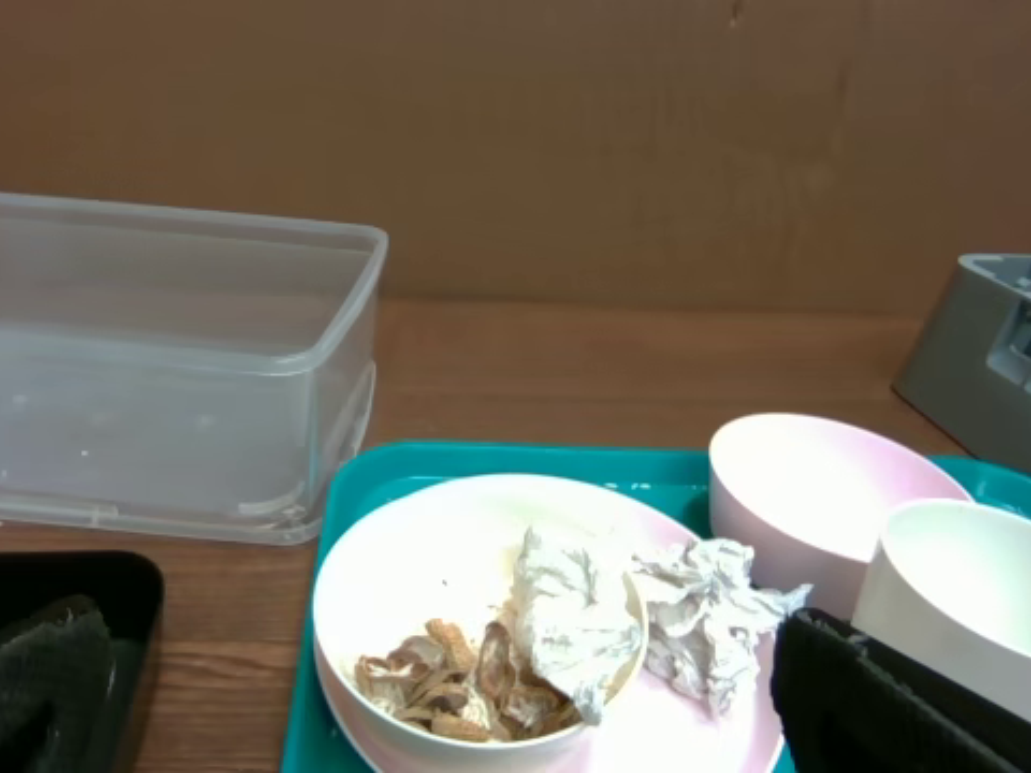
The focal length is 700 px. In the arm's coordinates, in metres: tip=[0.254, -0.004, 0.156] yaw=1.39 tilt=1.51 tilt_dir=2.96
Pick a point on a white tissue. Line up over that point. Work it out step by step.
White tissue: pixel (712, 615)
Where the gripper would land: below the picture
Offset right in the picture: about 0.112 m
Offset up in the picture: about 0.122 m
Picture right, in the arm's axes = (cos(yaw), sin(yaw)) = (cos(1.39), sin(1.39)) = (0.180, 0.984)
Picture up, in the arm's axes = (-sin(yaw), cos(yaw)) = (-0.984, 0.180)
Move = offset right * picture right + offset up * picture up = 0.112 * (0.180, 0.984) + 0.122 * (-0.984, 0.180) = (-0.100, 0.132) m
Goal = tip + move = (0.254, -0.004) + (-0.100, 0.132) = (0.154, 0.128) m
Length of the move = sqrt((-0.100)^2 + 0.132^2) = 0.166 m
Lined up before moving (within 0.02 m)? 0.166 >= 0.02, so no
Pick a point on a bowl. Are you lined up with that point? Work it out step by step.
Bowl: pixel (812, 479)
Where the gripper would land: below the picture
Offset right in the picture: about 0.215 m
Offset up in the picture: about 0.244 m
Picture right, in the arm's axes = (cos(yaw), sin(yaw)) = (cos(1.39), sin(1.39)) = (0.180, 0.984)
Picture up, in the arm's axes = (-sin(yaw), cos(yaw)) = (-0.984, 0.180)
Move = offset right * picture right + offset up * picture up = 0.215 * (0.180, 0.984) + 0.244 * (-0.984, 0.180) = (-0.201, 0.255) m
Goal = tip + move = (0.254, -0.004) + (-0.201, 0.255) = (0.053, 0.251) m
Length of the move = sqrt((-0.201)^2 + 0.255^2) = 0.325 m
Lined up (within 0.02 m)? 0.325 >= 0.02, so no
